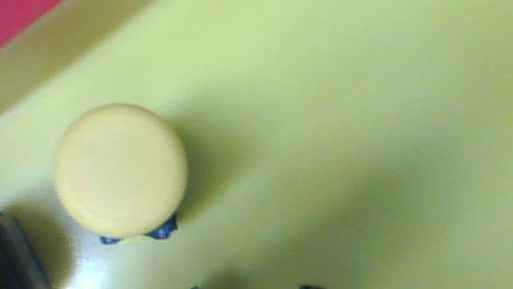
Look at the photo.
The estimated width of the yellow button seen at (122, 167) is 37 mm.
